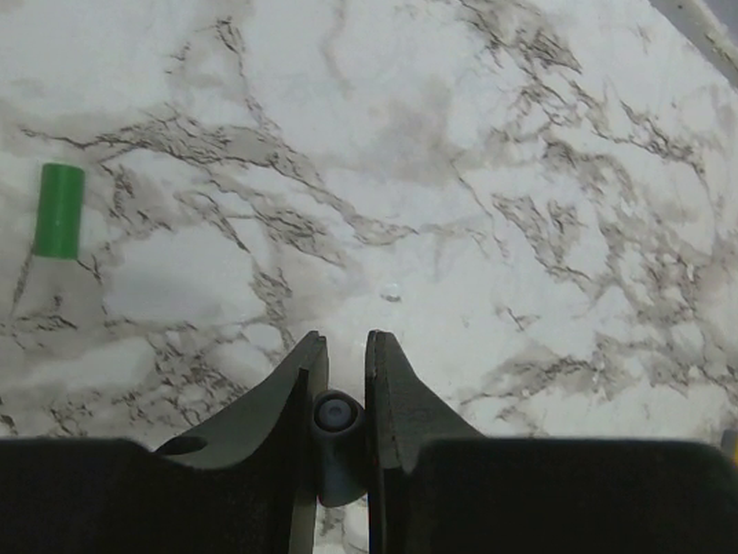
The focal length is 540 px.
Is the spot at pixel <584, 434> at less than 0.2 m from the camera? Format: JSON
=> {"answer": false}
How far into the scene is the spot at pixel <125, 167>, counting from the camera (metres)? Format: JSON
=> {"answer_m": 0.190}
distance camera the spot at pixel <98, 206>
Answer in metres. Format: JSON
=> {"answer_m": 0.187}
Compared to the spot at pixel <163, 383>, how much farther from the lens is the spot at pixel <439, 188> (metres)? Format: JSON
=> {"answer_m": 0.059}
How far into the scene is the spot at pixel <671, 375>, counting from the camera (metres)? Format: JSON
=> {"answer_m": 0.370}
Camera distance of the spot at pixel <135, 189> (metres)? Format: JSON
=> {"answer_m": 0.192}
